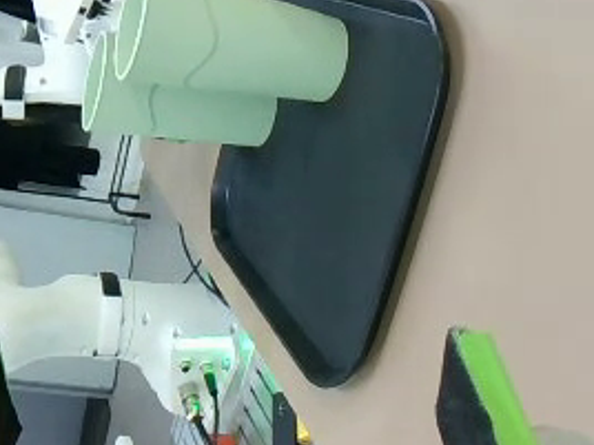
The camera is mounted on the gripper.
Q: Tell me how far it is between the spot at column 160, row 377 and the spot at column 200, row 98. Give it in cm. Round it.
A: The Euclidean distance from the spot at column 160, row 377 to the spot at column 200, row 98 measures 52 cm.
Q: the depth at the spot at column 200, row 98? Give it in cm. Round it.
A: The spot at column 200, row 98 lies at roughly 65 cm from the camera.
Q: Say whether the spot at column 109, row 63 is located less than 40 cm from the camera that shot this. Answer yes or no.
A: no
Q: What's the camera's distance to the spot at column 118, row 415? Give it in cm. Round it.
A: The depth of the spot at column 118, row 415 is 453 cm.
Q: Which one is less deep in the scene, the spot at column 149, row 335 or the spot at column 302, row 114?
A: Measured from the camera, the closer of the spot at column 149, row 335 and the spot at column 302, row 114 is the spot at column 302, row 114.
Q: What depth does the camera see the spot at column 160, row 377 at? Give it in cm. Round it.
A: The distance from the camera to the spot at column 160, row 377 is 105 cm.
Q: Estimate, in the real 3D scene, the distance from the spot at column 182, row 116 to the spot at column 118, row 415. Give it in cm. Round it.
A: A string stretched from the spot at column 182, row 116 to the spot at column 118, row 415 would measure 417 cm.
